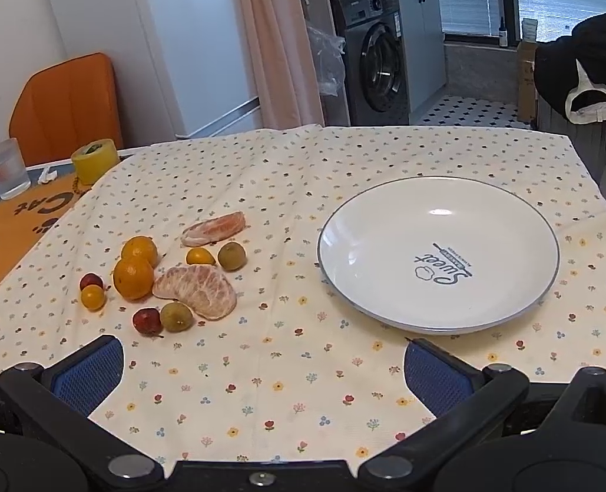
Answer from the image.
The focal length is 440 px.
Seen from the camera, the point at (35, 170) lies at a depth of 79.5 cm.
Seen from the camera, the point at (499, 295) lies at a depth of 33.4 cm.
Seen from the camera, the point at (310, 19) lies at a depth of 160.6 cm.
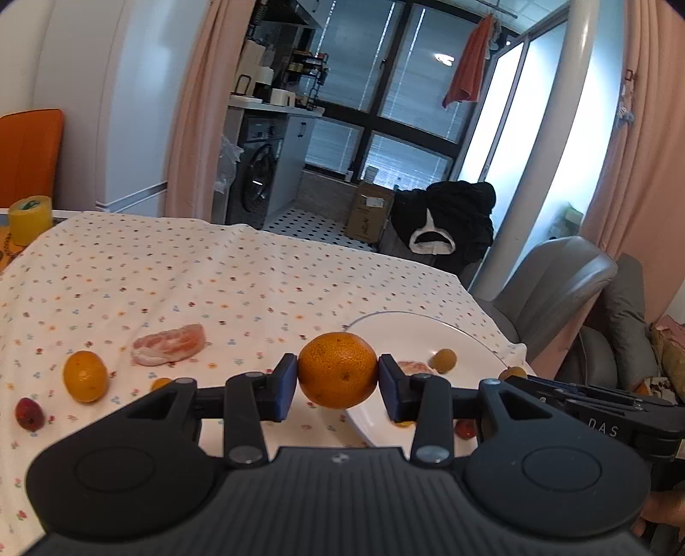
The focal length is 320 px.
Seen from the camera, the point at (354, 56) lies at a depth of 227.2 cm.
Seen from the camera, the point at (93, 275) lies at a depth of 29.3 cm.
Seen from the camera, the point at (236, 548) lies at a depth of 3.4 cm.
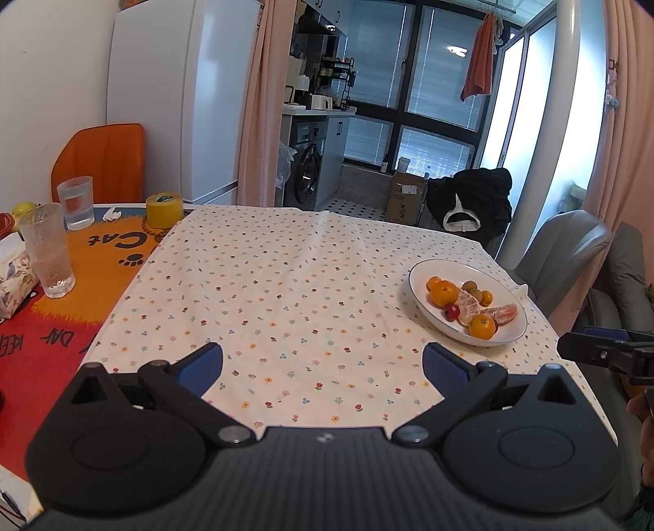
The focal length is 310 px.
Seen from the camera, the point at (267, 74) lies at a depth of 110.4 cm.
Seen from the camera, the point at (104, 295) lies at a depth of 35.2 cm.
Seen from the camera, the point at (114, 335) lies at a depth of 29.4 cm.
